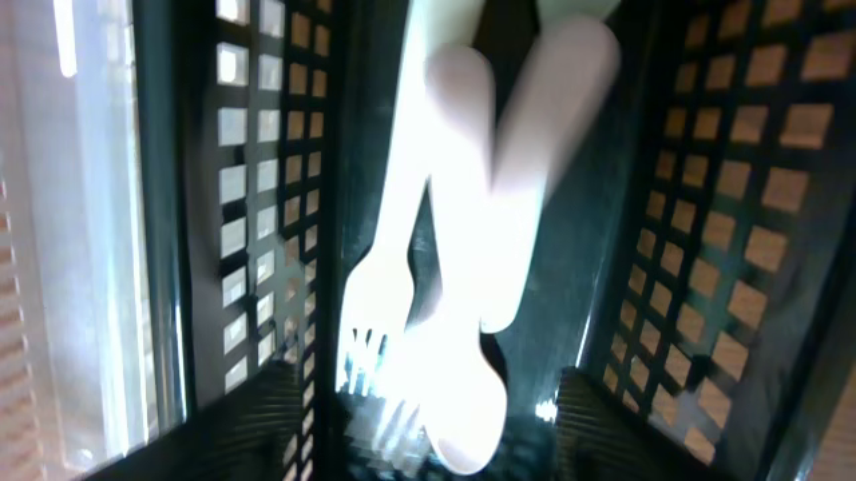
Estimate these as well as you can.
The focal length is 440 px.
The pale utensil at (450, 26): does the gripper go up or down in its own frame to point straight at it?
Up.

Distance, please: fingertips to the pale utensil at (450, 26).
11.3 cm.

